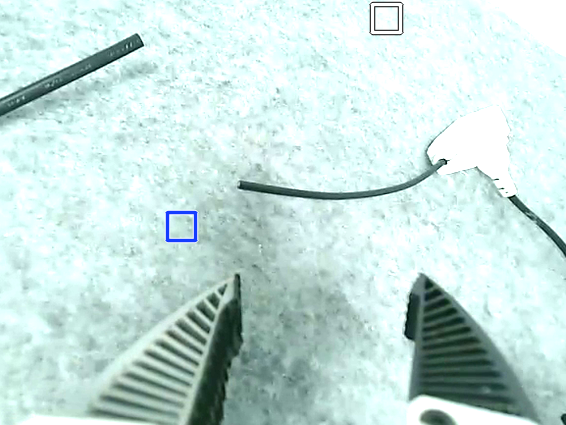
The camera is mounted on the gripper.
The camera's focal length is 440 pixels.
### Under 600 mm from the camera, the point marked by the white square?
yep

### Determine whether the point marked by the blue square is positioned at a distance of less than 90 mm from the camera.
nope

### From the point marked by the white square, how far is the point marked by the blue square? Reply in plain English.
They're about 216 mm apart.

